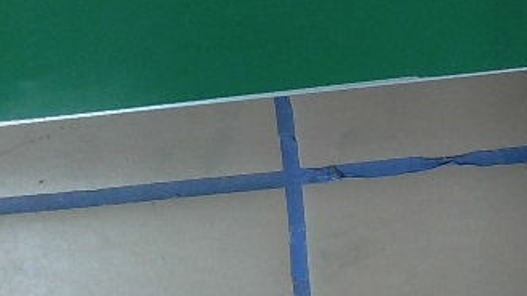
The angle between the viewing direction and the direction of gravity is 4°.
